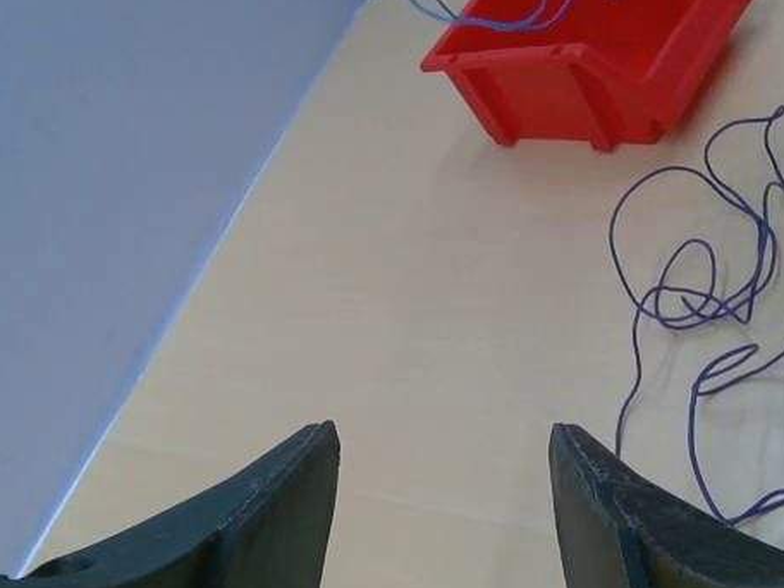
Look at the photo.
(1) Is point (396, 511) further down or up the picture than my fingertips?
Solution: down
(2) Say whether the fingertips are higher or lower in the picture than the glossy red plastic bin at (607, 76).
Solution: lower
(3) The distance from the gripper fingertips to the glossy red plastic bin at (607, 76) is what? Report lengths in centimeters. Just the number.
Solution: 29.4
